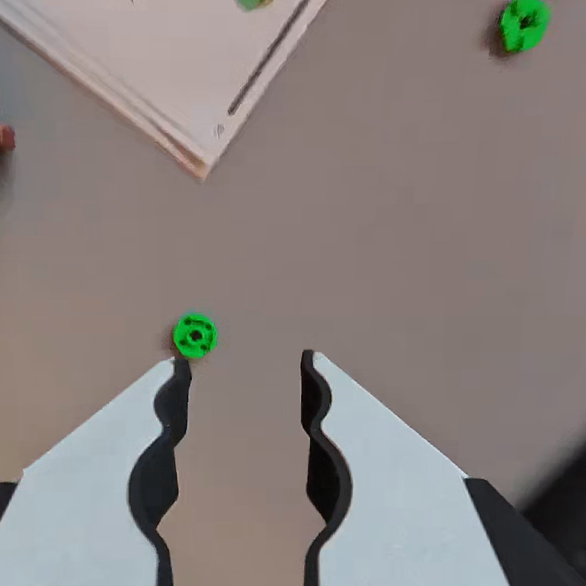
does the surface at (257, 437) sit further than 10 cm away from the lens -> Yes
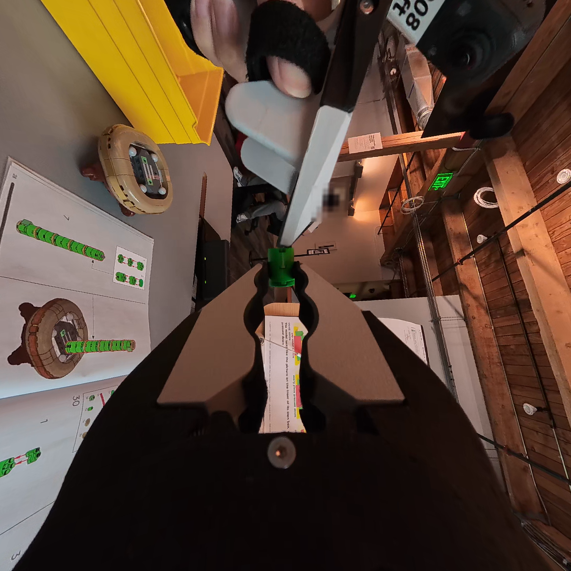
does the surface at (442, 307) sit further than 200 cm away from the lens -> Yes
